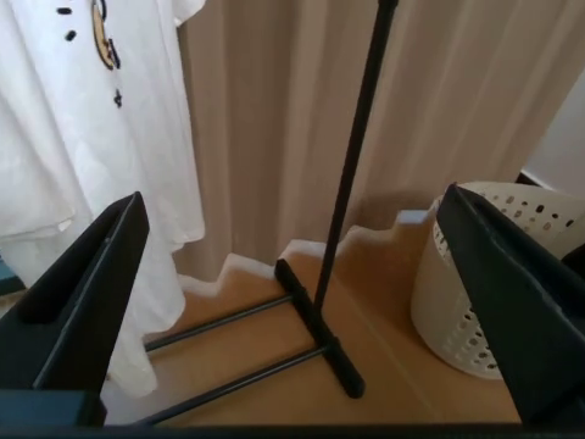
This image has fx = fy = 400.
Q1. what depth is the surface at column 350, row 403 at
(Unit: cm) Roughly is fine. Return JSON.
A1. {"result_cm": 89}

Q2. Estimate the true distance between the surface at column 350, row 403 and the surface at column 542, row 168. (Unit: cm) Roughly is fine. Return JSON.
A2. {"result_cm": 108}

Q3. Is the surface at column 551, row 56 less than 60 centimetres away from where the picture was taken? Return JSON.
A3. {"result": false}

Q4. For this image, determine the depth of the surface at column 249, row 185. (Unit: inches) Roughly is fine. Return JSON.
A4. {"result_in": 38}

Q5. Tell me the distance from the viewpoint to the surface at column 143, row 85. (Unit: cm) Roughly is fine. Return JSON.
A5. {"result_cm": 53}

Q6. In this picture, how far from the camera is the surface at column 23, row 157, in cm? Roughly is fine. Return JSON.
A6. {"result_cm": 23}

